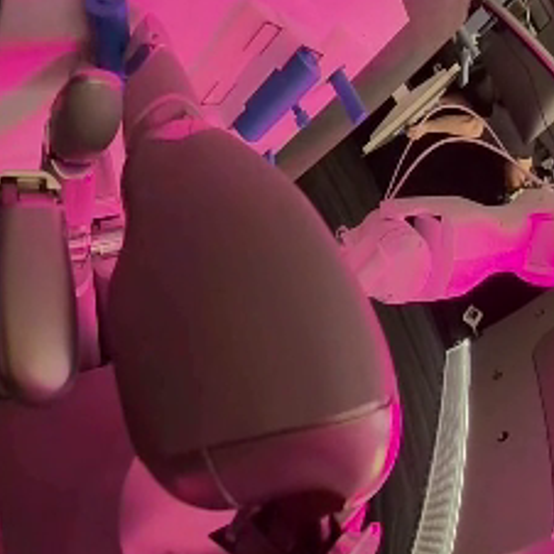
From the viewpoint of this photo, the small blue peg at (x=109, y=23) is 8 centimetres away.
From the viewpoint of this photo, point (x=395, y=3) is 27 centimetres away.
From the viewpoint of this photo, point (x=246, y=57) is 15 centimetres away.
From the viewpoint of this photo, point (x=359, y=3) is 21 centimetres away.
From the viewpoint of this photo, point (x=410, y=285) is 45 centimetres away.
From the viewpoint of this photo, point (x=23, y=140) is 11 centimetres away.
